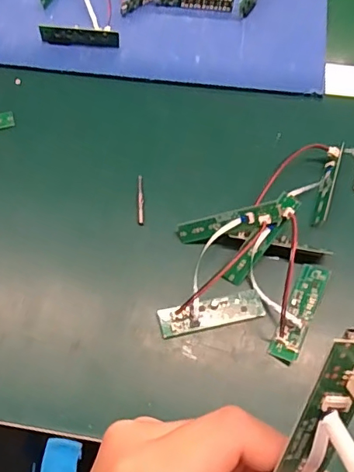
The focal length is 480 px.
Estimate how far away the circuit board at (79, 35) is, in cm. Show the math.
Edge pixels: (40, 34), (119, 40)
Physical span: about 8.2 cm
Span in pixels = sqrt((119 - 40)^2 + (40 - 34)^2) = 79 px
Depth = focal length * physical span / span in pixels = 480 * 8.2 / 79 = 49.8 cm
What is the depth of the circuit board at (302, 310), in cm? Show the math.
Edge pixels: (319, 266), (280, 360)
Physical span: about 8.0 cm
Span in pixels = sqrt((319 - 280)^2 + (360 - 266)^2) = 102 px
Depth = focal length * physical span / span in pixels = 480 * 8.0 / 102 = 37.6 cm
